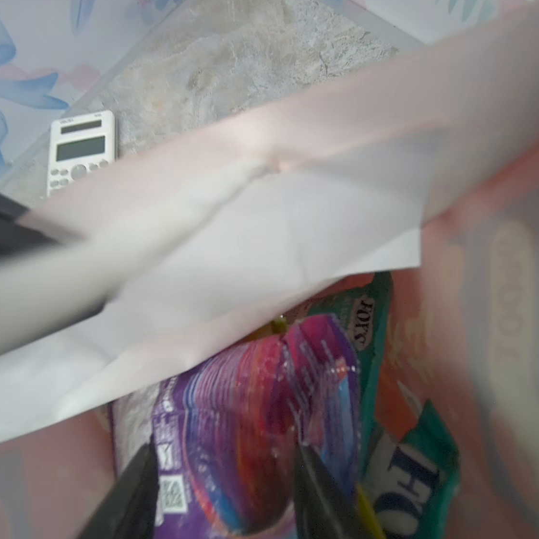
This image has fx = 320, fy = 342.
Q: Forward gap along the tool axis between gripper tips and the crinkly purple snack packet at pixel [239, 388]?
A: 2.2 centimetres
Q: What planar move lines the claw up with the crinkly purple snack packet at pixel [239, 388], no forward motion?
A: Right: 0.6 centimetres / up: 0.5 centimetres
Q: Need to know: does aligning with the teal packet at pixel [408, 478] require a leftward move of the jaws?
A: No
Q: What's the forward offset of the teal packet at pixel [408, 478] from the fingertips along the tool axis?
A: 2.4 centimetres
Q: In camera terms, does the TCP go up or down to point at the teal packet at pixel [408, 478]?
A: Down
